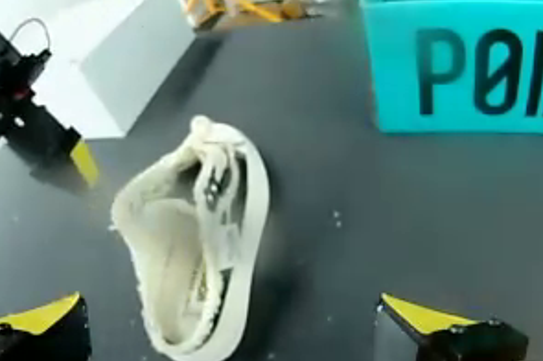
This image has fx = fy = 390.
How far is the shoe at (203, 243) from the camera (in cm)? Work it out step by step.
Physical size ≈ 12.5 cm
Endpoints: (114, 226), (257, 254)
Size in the image = √((257 - 114)² + (254 - 226)²) = 146 px
Distance from the camera = focal length × physical size / size in the image = 390 × 12.5 / 146 = 33.4 cm
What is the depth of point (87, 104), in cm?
55.4
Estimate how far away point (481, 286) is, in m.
0.26
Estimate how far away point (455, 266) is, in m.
0.28
